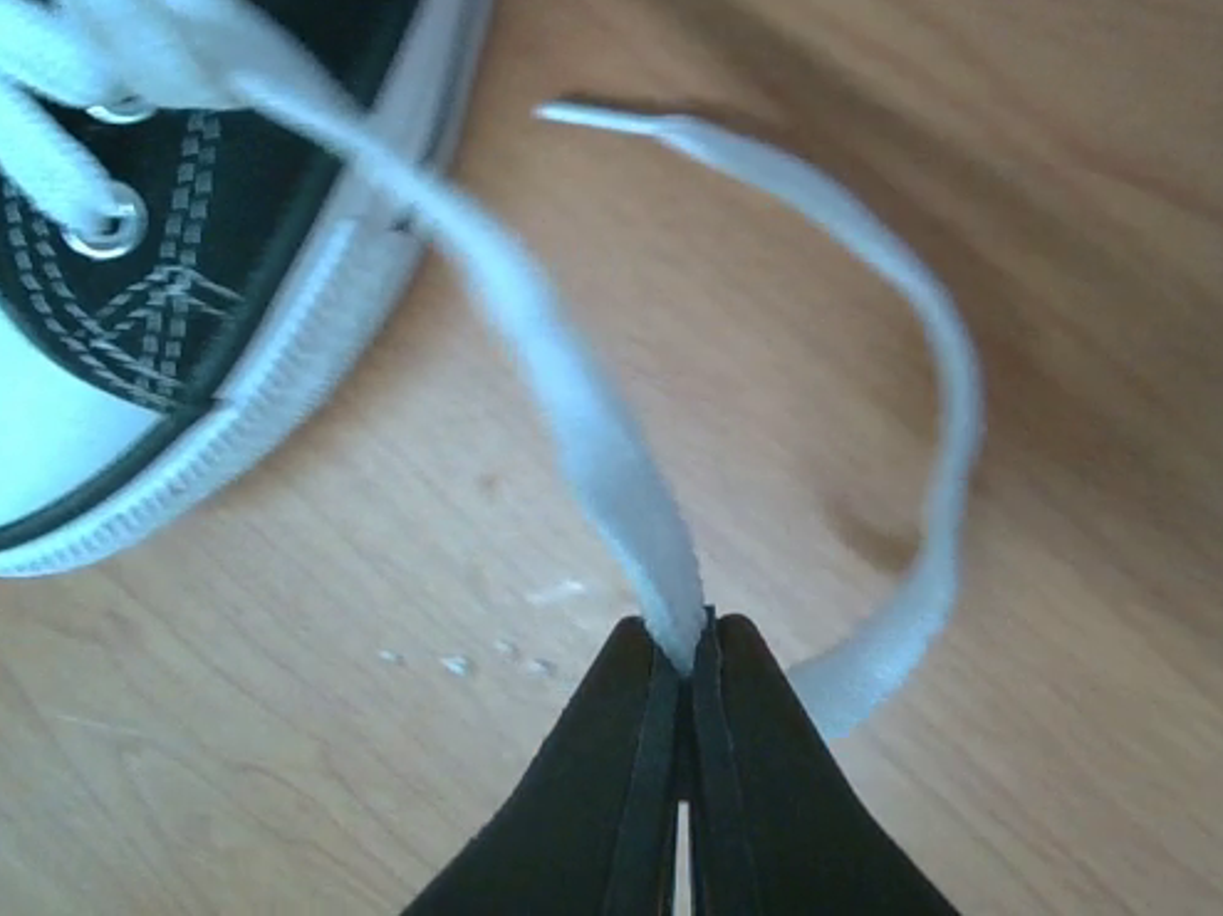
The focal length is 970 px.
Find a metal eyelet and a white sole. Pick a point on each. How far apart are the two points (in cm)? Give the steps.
Metal eyelet: at (122, 233), depth ≈ 11.8 cm
White sole: at (355, 266), depth ≈ 13.5 cm
Gap across the image ≈ 2.4 cm
Depth gap = 13.5 - 11.8 = 1.7 cm
Total distance = √(gap across the image² + depth gap²) = √(2.4² + 1.7²) = 2.9 cm
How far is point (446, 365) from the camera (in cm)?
15.1
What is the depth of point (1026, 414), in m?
0.126
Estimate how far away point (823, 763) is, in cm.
6.3
